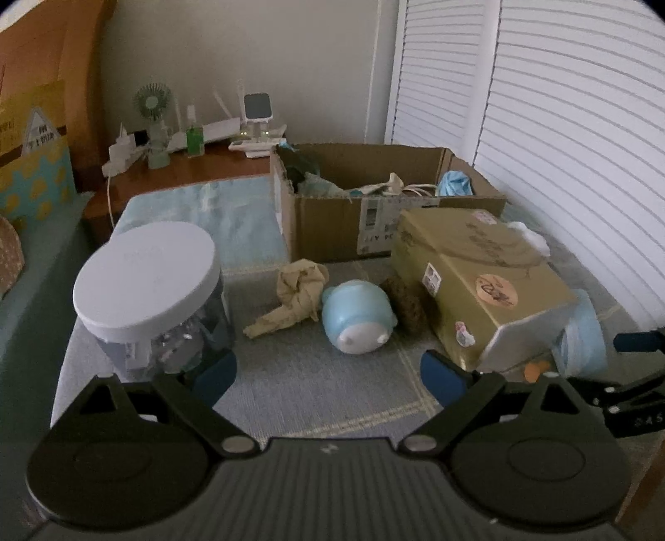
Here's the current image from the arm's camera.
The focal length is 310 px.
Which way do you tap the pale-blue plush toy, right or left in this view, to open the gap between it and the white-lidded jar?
Right.
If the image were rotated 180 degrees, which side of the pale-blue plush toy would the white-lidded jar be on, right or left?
Right.
